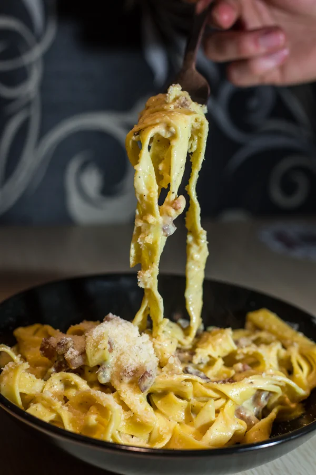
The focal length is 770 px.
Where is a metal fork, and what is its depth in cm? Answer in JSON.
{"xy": [189, 63], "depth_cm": 59.3}
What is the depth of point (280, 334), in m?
0.579
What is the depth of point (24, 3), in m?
0.799
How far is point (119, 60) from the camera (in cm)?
85.4
